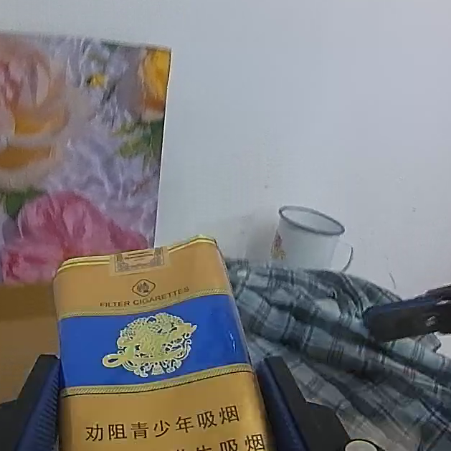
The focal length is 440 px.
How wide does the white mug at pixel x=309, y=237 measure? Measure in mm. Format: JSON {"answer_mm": 93}
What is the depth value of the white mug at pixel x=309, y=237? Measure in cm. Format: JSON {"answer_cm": 60.7}
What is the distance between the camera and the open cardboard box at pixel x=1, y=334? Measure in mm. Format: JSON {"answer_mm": 408}
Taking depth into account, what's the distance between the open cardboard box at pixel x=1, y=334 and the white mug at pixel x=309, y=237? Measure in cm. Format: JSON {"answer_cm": 43.0}
